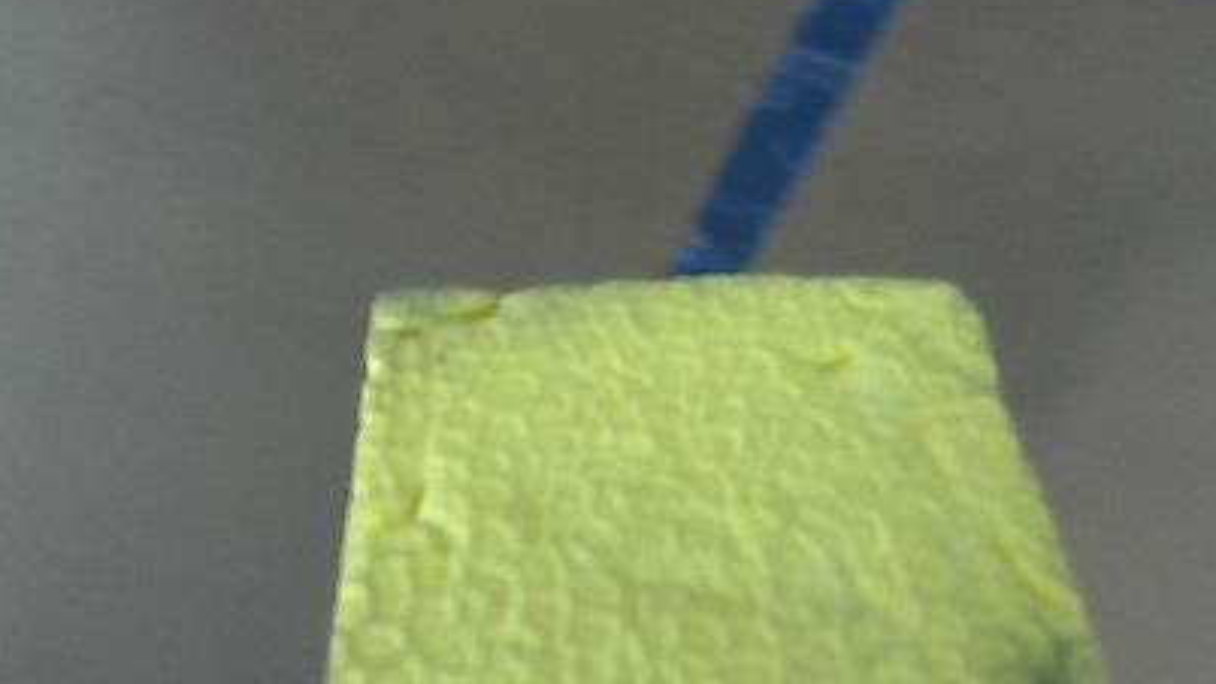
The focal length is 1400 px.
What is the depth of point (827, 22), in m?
0.162
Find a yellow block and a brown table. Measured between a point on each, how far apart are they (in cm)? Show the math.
Yellow block: pixel (715, 594), depth ≈ 11.0 cm
Brown table: pixel (34, 80), depth ≈ 16.2 cm
Difference across the image ≈ 8.6 cm
Depth difference = 16.2 − 11.0 = 5.2 cm
Total distance = √(difference across the image² + depth difference²) = √(8.6² + 5.2²) = 10.0 cm
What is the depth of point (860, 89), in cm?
16.7
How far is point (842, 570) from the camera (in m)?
0.111
